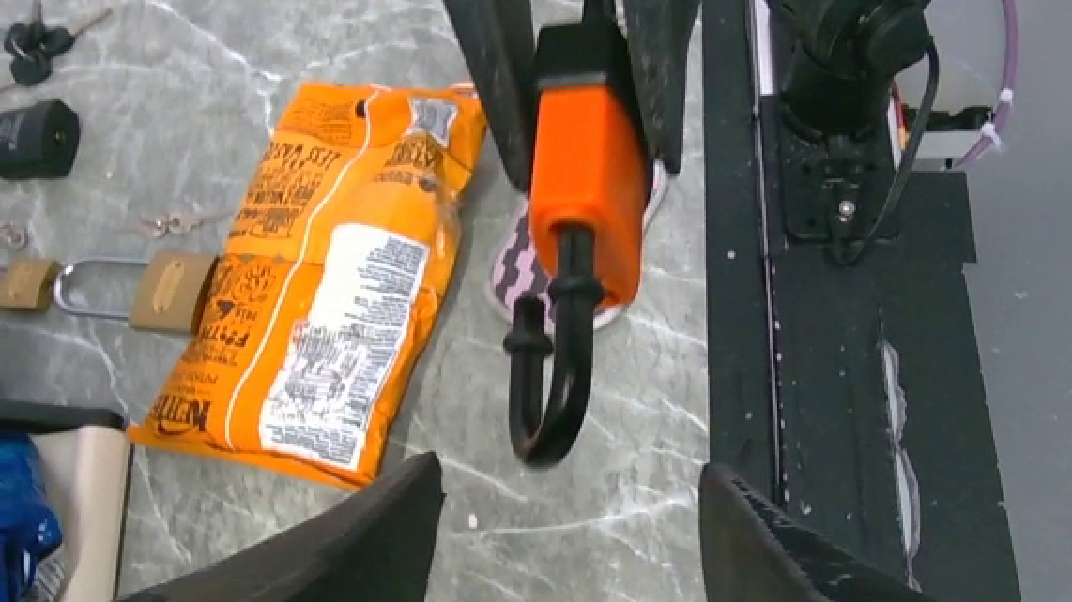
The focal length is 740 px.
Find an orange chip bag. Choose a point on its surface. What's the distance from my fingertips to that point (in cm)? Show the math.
Where the fingertips would meet: pixel (569, 478), depth ≈ 14.9 cm
Orange chip bag: pixel (331, 278), depth ≈ 44.2 cm
Ahead = object depth - fingertip depth = 44.2 - 14.9 = 29.3 cm
Right of the fingertips ≈ -15.5 cm
Down from the fingertips ≈ -8.6 cm
Straight-line distance = √(ahead² + right² + down²) = √(29.3² + (-15.5)² + (-8.6)²) = 34.2 cm
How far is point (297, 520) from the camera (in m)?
0.43
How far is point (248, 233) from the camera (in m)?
0.47
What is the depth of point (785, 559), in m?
0.09
